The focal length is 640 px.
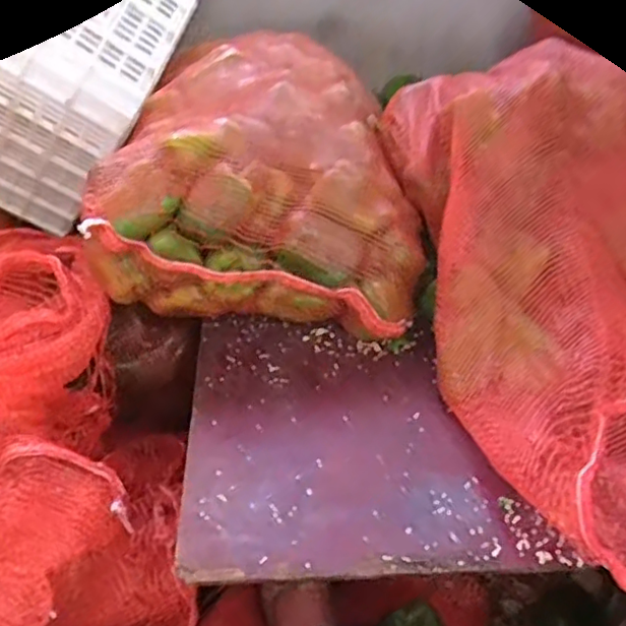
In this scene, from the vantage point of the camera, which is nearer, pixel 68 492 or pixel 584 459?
pixel 584 459

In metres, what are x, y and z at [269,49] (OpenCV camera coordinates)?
(-0.072, -0.438, 1.071)

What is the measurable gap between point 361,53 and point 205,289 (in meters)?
0.95

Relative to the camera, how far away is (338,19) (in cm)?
153.9

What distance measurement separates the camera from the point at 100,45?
1.03m

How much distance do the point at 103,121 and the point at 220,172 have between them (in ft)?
1.15

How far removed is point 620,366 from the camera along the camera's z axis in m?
0.74

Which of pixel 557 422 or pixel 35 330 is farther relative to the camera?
pixel 35 330

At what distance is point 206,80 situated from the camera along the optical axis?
102.8 centimetres

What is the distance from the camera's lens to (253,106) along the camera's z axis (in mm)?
931

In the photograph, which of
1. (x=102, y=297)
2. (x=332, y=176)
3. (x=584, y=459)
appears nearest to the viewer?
(x=584, y=459)

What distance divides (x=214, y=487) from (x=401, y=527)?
0.19 m

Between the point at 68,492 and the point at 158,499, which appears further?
the point at 158,499

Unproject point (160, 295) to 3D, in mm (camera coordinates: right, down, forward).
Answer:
(-204, -24, 860)

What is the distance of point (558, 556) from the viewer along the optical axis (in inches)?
24.23

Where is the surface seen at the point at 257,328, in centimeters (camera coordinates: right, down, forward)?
(-8.0, 2.3, 92.6)

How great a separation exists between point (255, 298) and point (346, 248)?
0.459 feet

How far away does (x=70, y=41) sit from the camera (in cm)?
101.9

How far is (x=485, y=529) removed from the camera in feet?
2.10

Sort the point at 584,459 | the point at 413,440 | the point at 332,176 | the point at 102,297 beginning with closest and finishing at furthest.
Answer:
the point at 584,459 → the point at 413,440 → the point at 332,176 → the point at 102,297

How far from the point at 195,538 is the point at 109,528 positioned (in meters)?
0.19

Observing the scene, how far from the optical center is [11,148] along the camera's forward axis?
1.16 metres

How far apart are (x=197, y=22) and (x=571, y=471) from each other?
1.65m
